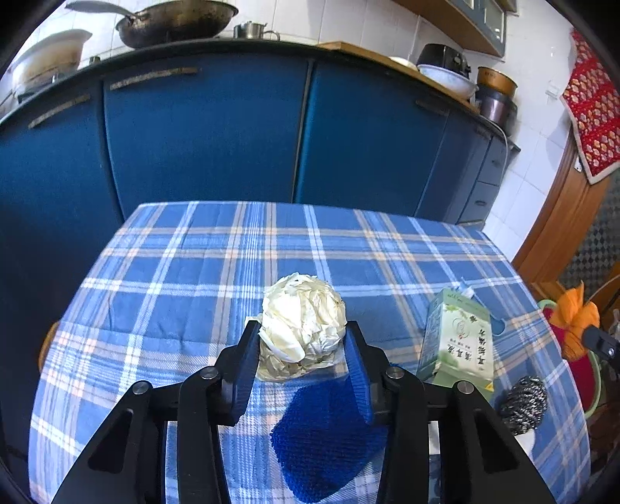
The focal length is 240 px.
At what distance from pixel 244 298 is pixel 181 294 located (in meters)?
0.05

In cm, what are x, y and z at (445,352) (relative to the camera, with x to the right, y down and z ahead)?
(9.5, 5.9, 13.5)

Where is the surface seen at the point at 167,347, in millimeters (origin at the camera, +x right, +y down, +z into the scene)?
(-96, 58, 140)

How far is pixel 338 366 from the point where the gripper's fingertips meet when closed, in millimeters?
45

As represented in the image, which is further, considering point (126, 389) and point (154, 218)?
point (154, 218)

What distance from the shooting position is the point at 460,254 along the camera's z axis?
10.71 inches

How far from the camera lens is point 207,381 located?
71mm

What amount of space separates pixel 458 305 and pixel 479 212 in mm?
1218

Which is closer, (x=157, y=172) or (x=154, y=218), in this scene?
(x=154, y=218)

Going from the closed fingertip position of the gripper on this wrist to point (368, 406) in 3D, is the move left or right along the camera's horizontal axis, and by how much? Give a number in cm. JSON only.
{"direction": "right", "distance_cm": 2.1}

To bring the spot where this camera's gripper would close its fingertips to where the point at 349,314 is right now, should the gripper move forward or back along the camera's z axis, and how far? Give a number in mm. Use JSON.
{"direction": "forward", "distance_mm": 54}

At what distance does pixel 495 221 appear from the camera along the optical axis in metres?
1.06

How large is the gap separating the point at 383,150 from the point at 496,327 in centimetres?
49.9

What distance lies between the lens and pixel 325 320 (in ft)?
0.36

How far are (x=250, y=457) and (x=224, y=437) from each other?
0.02 meters

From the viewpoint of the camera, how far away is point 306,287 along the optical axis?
0.384 feet

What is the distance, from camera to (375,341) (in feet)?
0.55

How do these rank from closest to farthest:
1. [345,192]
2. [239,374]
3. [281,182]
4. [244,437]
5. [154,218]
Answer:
[239,374] → [244,437] → [154,218] → [281,182] → [345,192]

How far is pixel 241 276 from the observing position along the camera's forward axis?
0.20 meters

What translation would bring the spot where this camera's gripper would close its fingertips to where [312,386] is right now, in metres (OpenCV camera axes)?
(0.004, 0.031, -0.012)

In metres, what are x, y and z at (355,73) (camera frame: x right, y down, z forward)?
(0.102, -0.387, 0.360)

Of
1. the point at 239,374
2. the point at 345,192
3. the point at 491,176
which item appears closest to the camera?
the point at 239,374

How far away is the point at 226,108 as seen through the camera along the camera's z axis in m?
0.33

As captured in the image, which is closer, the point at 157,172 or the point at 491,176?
the point at 157,172

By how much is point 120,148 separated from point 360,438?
48.9 cm

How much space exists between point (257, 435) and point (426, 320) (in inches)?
6.35

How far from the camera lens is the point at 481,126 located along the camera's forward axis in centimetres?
59.0
